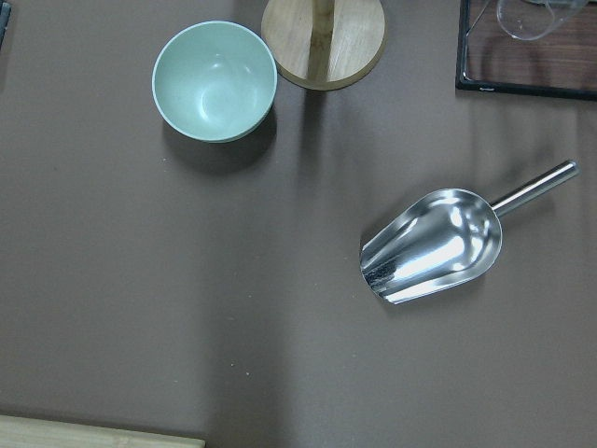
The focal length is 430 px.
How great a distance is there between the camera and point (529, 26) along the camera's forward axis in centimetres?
49.1

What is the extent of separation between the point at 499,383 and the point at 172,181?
0.424m

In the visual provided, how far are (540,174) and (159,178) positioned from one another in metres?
0.436

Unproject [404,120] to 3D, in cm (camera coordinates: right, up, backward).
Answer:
(12.1, 11.8, -50.1)

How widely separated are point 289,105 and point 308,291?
219 mm

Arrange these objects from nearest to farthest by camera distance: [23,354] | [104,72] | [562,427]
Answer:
[562,427] < [23,354] < [104,72]

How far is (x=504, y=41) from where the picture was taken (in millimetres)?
503

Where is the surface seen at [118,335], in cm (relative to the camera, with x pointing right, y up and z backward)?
(-20.2, -12.6, -48.0)

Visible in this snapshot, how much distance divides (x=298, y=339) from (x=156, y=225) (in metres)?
0.206

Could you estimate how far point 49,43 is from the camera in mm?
532

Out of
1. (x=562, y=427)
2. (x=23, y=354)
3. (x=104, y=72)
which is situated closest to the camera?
(x=562, y=427)

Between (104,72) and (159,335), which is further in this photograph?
(104,72)

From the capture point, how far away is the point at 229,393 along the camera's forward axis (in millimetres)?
467

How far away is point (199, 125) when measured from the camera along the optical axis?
0.492 meters

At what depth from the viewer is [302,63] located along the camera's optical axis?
50.5 centimetres

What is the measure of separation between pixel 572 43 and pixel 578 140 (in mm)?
116

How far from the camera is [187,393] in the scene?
1.537ft

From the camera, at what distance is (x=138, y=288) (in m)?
0.487

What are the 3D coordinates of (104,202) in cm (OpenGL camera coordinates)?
(-22.8, 2.4, -50.2)

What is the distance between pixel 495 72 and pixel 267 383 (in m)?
0.436

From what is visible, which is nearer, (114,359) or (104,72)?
(114,359)

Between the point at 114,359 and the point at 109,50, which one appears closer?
the point at 114,359

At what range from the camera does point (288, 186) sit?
496 millimetres
